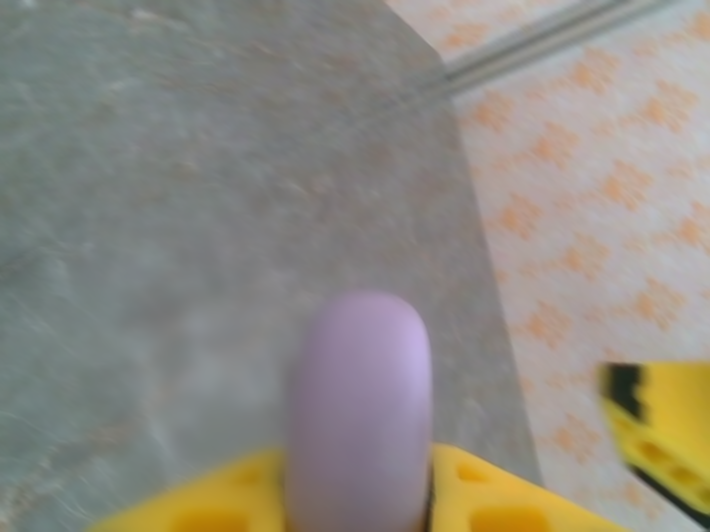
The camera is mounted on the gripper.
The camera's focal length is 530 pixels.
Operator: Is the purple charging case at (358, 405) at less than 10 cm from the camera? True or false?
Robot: True.
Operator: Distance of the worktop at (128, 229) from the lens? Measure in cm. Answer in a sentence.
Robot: The worktop at (128, 229) sits about 20.2 cm away.
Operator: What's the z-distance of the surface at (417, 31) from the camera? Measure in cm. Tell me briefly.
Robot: Approximately 59.8 cm.
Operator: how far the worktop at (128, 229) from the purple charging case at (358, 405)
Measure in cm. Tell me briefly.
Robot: Straight line: 16.4 cm.
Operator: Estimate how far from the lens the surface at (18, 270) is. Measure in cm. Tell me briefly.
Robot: About 16.3 cm.
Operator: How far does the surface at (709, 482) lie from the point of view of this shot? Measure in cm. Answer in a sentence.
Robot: It's about 17.0 cm away.
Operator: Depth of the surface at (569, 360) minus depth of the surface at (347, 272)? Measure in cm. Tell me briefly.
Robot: 30.7 cm, approximately.
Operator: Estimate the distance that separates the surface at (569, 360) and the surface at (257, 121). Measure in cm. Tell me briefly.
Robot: Just about 51.1 cm.
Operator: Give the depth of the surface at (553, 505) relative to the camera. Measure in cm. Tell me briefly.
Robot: Roughly 6.8 cm from the viewpoint.
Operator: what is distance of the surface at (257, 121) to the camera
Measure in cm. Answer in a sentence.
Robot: The depth is 29.3 cm.
